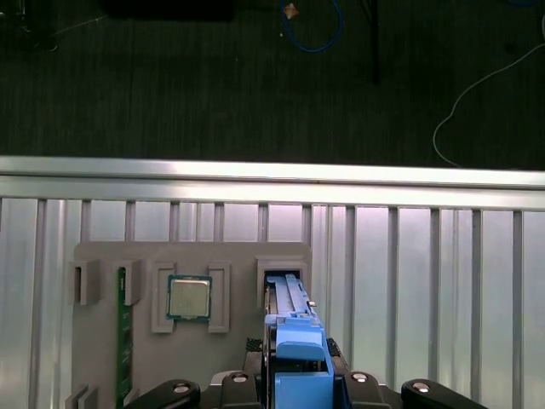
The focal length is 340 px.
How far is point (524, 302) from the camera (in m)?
0.311
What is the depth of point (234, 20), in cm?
113.5
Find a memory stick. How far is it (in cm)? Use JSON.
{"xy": [125, 332], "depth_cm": 27.7}
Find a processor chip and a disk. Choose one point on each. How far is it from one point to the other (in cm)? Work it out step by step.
Processor chip: at (189, 296), depth: about 27.9 cm
Disk: at (295, 328), depth: about 13.4 cm
Difference in the image plane: about 8.2 cm
Depth difference = 27.9 - 13.4 = 14.5 cm
Distance = sqrt(difference in the image plane^2 + depth difference^2) = sqrt(8.2^2 + 14.5^2) = 16.7 cm
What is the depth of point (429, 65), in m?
1.158
